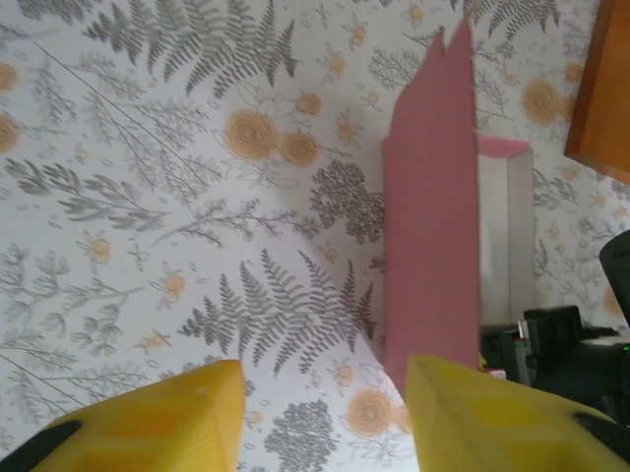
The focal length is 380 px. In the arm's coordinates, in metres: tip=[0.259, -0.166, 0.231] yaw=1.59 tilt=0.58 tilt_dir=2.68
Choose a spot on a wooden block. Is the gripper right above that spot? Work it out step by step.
Wooden block: pixel (598, 143)
Going straight down, the gripper lands at: (242, 296)
Gap right in the image ≈ 0.343 m
Gap up in the image ≈ 0.140 m
Image right, in the arm's axes = (cos(yaw), sin(yaw)) = (cos(1.59), sin(1.59)) = (-0.019, 1.000)
Image up, in the arm's axes = (-sin(yaw), cos(yaw)) = (-1.000, -0.019)
Move = gap right × image right + gap up × image up = 0.343 × (-0.019, 1.000) + 0.140 × (-1.000, -0.019) = (-0.147, 0.340) m
Goal = tip + move = (0.259, -0.166) + (-0.147, 0.340) = (0.112, 0.174) m
Length of the move = √((-0.147)² + 0.340²) = 0.370 m
Lined up (within 0.02 m)? 0.370 ≥ 0.02, so no
